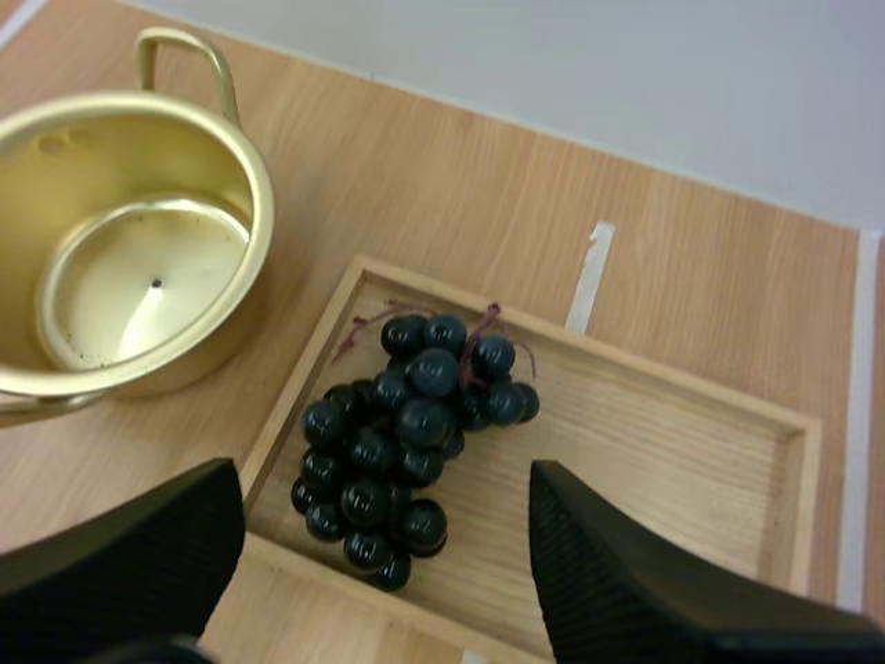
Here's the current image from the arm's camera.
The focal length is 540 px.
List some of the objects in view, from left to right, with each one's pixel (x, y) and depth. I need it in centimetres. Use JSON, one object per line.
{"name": "gold metal pot", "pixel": [136, 226], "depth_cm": 32.3}
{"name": "black grape bunch", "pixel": [382, 440], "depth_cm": 23.0}
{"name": "wooden tray", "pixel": [726, 476], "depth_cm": 27.4}

